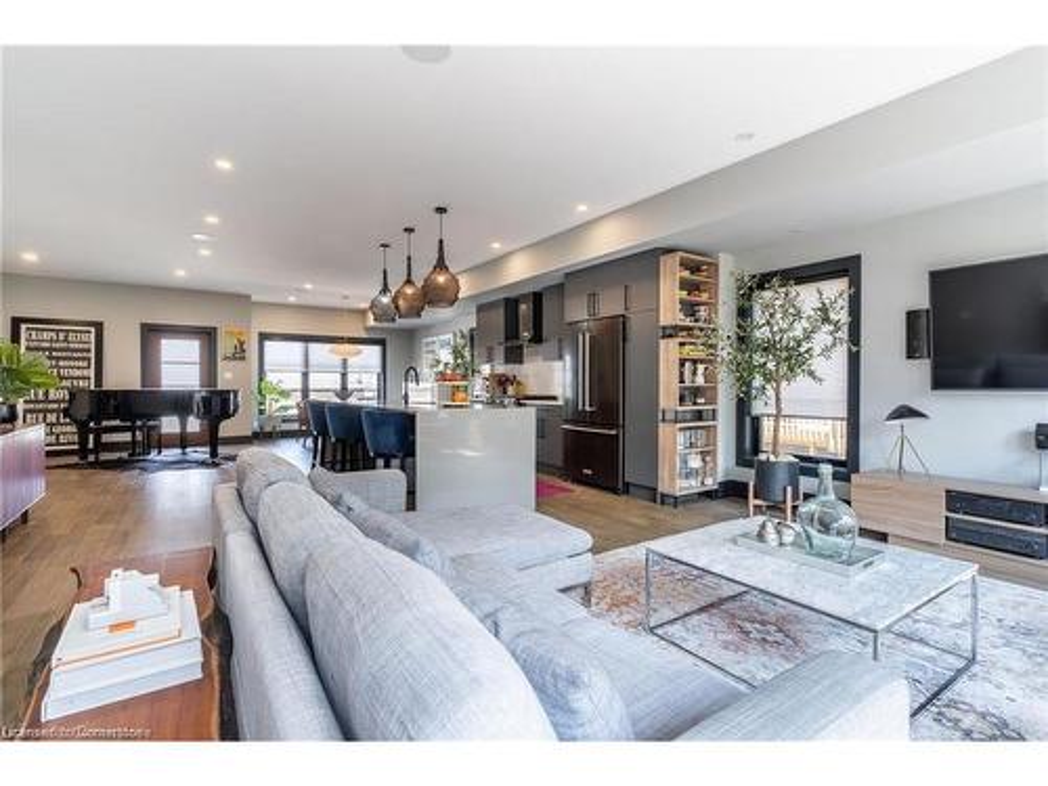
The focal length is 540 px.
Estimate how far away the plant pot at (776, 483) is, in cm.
302.9
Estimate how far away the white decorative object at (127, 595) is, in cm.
144.9
